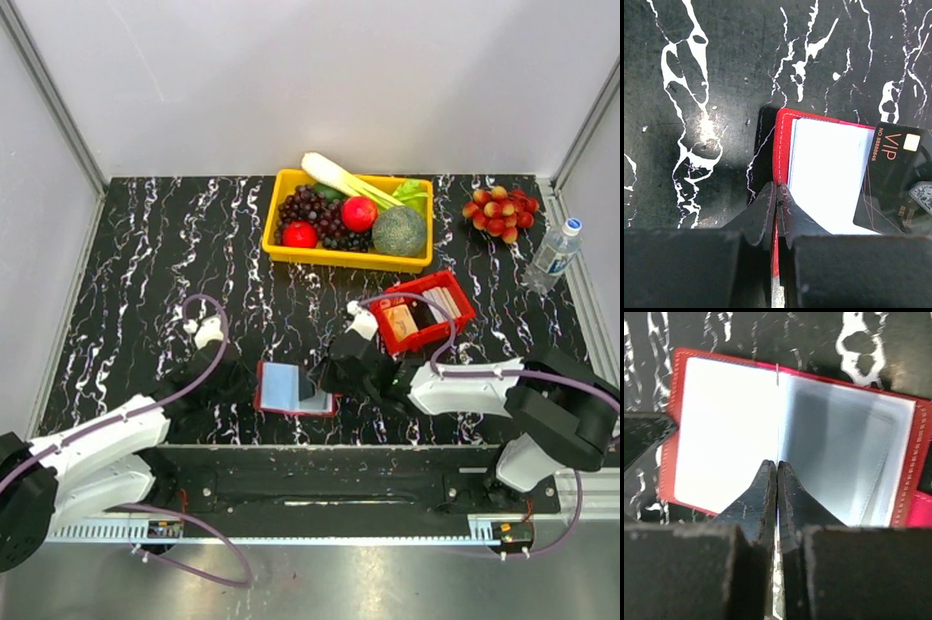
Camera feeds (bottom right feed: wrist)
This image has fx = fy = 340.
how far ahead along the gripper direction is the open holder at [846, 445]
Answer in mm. Approximately 19 millimeters.
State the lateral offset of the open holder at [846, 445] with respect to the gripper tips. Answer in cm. That's 3 centimeters right.
